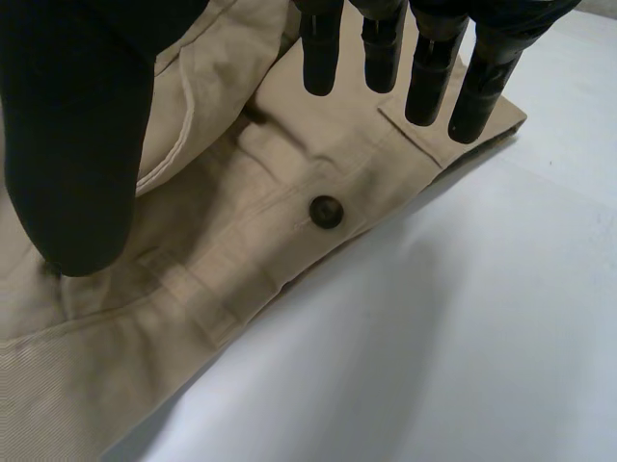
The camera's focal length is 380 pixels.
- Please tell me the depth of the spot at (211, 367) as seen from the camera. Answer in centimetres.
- Approx. 33.8 centimetres
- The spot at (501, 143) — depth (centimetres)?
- Approx. 46.2 centimetres
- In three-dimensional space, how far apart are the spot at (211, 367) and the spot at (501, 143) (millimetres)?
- Approx. 415 millimetres
